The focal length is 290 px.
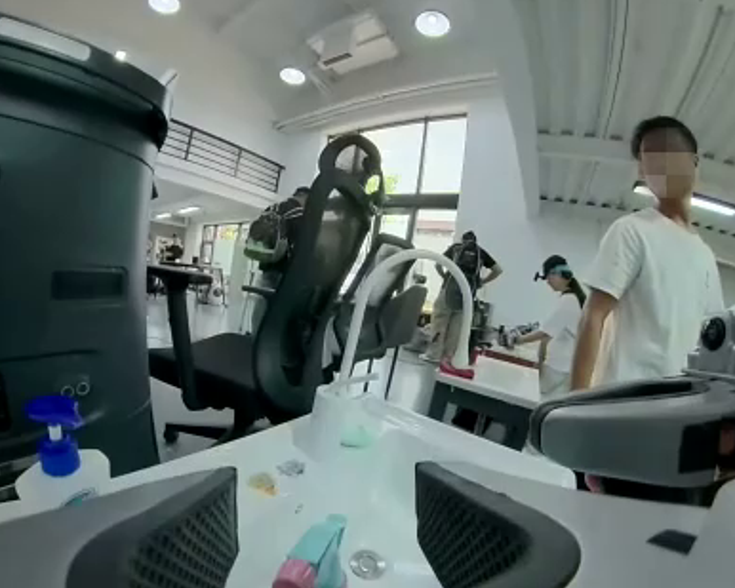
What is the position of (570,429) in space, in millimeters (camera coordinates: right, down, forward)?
(83, 51, 97)

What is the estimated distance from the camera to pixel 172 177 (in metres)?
4.287

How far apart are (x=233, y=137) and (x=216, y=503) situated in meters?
6.497

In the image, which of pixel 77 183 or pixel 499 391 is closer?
pixel 77 183

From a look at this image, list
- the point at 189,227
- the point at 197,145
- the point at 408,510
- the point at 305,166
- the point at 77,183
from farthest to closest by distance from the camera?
the point at 305,166
the point at 189,227
the point at 197,145
the point at 408,510
the point at 77,183

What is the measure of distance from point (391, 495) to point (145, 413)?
0.519 meters

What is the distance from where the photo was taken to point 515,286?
4.239 m

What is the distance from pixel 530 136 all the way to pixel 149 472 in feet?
10.283

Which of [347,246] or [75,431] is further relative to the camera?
[347,246]

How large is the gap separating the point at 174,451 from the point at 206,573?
1150 millimetres

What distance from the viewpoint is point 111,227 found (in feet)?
1.061

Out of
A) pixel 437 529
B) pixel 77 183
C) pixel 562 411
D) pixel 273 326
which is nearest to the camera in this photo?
pixel 437 529

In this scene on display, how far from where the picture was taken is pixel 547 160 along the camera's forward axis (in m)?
2.982

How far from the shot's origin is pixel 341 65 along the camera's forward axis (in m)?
4.878

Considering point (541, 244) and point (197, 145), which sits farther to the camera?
point (197, 145)

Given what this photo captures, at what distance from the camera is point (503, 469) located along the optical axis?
0.441m

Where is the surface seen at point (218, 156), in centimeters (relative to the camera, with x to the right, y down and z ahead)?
(-281.0, -276.4, 495.3)

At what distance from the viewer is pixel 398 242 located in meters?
1.183

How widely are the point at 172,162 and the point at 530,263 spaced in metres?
6.099

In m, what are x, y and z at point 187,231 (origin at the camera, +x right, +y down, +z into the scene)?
(-3.629, -1.387, 5.196)

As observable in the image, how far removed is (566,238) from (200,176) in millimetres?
6203

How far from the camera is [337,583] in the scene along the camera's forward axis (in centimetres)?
10.9

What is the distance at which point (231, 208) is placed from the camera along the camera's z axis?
18.142 feet
